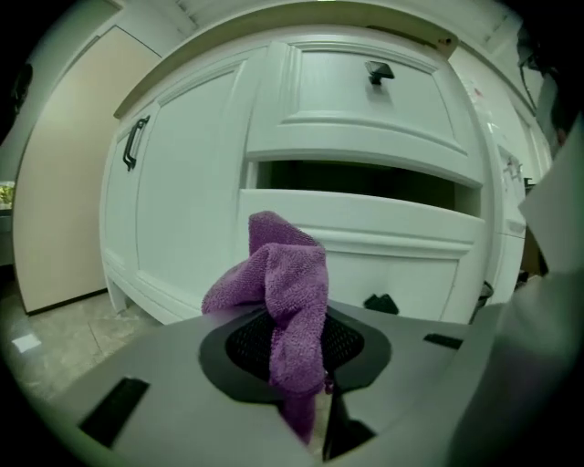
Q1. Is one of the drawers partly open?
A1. Yes, the lower drawer is partly open.

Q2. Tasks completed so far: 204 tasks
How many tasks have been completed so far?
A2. 204 tasks

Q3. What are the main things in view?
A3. A purple cloth held in a gripper, a white cabinet with a door and drawers, dark handles, and a tiled floor are in view.

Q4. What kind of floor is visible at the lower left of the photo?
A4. A tiled floor

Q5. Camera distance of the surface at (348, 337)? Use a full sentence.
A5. Measured from the camera, the surface at (348, 337) is 6.1 centimeters away.

